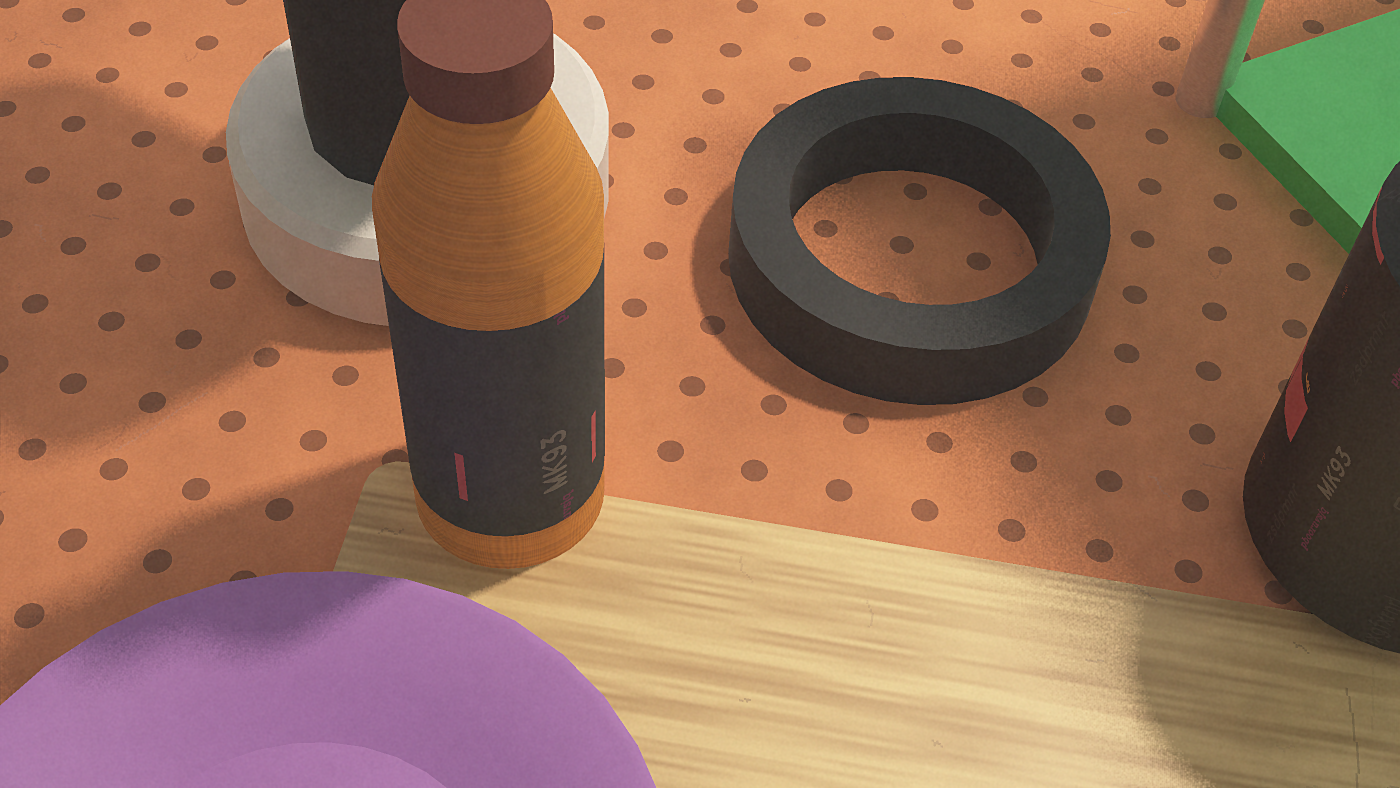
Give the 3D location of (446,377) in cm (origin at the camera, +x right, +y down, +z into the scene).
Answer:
(-5.6, -0.4, 39.3)

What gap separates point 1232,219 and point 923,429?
5.17 inches

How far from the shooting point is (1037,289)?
0.487 m

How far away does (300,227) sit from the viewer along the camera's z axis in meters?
0.478

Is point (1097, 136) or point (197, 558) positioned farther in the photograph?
point (1097, 136)

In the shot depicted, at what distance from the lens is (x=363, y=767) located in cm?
41.2

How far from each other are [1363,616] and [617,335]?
0.210 metres

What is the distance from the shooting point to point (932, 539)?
1.521 ft

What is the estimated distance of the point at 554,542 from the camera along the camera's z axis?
0.449 meters

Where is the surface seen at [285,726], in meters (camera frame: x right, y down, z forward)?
(-0.097, 0.078, 0.416)

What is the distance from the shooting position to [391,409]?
48.3cm

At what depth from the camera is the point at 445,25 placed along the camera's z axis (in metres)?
0.342

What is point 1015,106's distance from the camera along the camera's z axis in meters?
0.533

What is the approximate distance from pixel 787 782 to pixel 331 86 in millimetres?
212

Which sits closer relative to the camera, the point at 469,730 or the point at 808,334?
the point at 469,730

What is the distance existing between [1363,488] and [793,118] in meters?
0.200

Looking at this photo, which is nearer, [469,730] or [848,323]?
[469,730]
